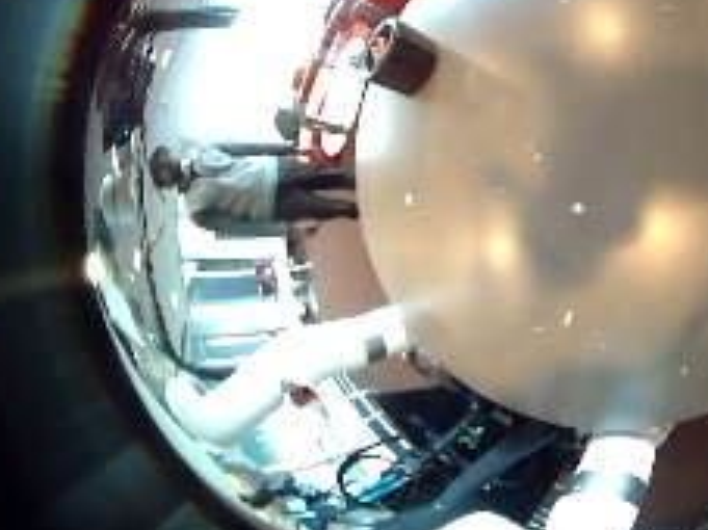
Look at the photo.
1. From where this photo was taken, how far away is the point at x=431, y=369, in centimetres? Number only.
57.4
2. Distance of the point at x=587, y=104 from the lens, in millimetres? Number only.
98
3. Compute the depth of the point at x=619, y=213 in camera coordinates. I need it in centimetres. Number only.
10.3
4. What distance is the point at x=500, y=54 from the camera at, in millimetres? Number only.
173
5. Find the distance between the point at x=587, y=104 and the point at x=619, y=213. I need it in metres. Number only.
0.114
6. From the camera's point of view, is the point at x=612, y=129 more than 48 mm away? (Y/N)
Y
